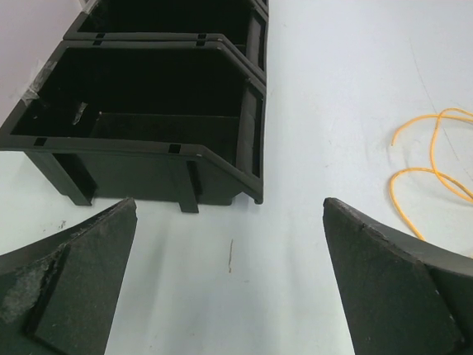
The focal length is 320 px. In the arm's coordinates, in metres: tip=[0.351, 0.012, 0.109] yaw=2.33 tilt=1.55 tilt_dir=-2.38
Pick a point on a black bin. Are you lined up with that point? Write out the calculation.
Black bin: at (158, 121)
Where the gripper would land, going straight down: (236, 283)
Offset right in the picture ≈ -0.076 m
Offset up in the picture ≈ 0.159 m
Picture right, in the arm's axes = (cos(yaw), sin(yaw)) = (cos(2.33), sin(2.33)) = (-0.688, 0.725)
Picture up, in the arm's axes = (-sin(yaw), cos(yaw)) = (-0.725, -0.688)
Move = offset right × picture right + offset up × picture up = -0.076 × (-0.688, 0.725) + 0.159 × (-0.725, -0.688) = (-0.063, -0.164) m
Target = tip + move = (0.351, 0.012) + (-0.063, -0.164) = (0.288, -0.152) m
Length of the move = √((-0.063)² + (-0.164)²) = 0.176 m
Lined up (within 0.02 m)? 0.176 ≥ 0.02, so no
